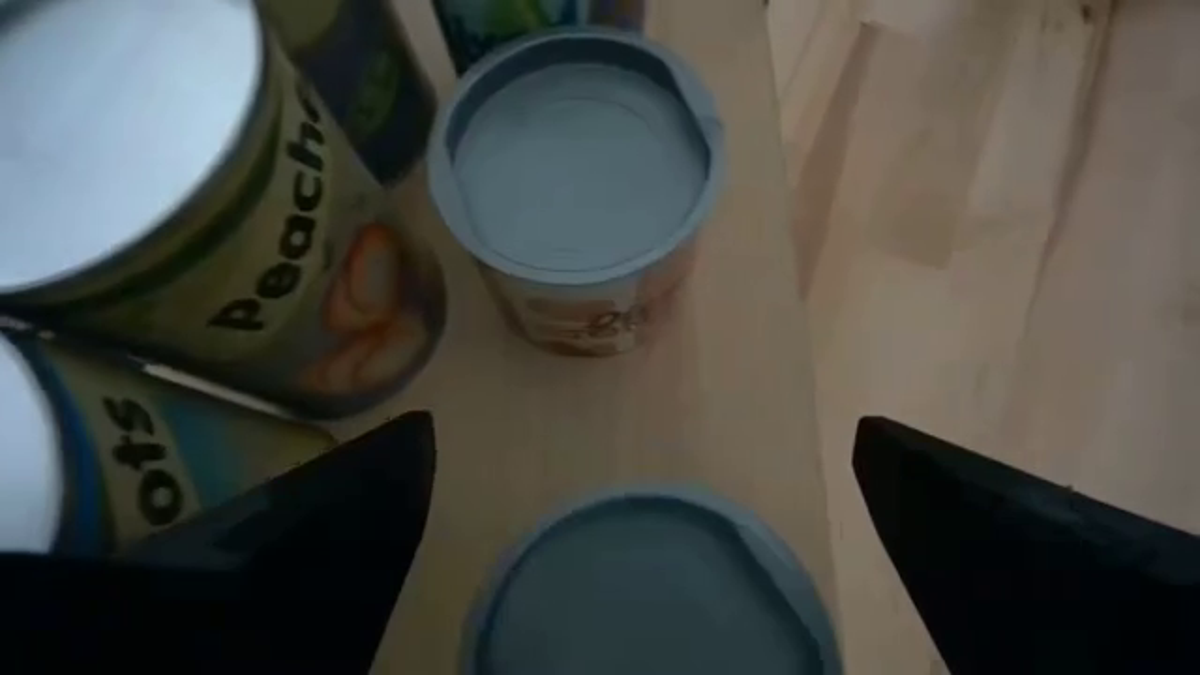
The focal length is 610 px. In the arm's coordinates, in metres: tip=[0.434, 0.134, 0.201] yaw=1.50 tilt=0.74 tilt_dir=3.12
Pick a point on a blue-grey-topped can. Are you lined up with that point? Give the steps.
Blue-grey-topped can: pixel (576, 179)
Spot straight below the gripper: (652, 496)
Gap right in the picture ≈ -0.016 m
Gap up in the picture ≈ 0.062 m
Picture right, in the arm's axes = (cos(yaw), sin(yaw)) = (cos(1.50), sin(1.50)) = (0.071, 0.997)
Picture up, in the arm's axes = (-sin(yaw), cos(yaw)) = (-0.997, 0.071)
Move = gap right × picture right + gap up × picture up = -0.016 × (0.071, 0.997) + 0.062 × (-0.997, 0.071) = (-0.063, -0.012) m
New position = tip + move = (0.434, 0.134) + (-0.063, -0.012) = (0.371, 0.122) m
Distance to move = √((-0.063)² + (-0.012)²) = 0.064 m
Lined up (within 0.02 m)? 0.064 ≥ 0.02, so no
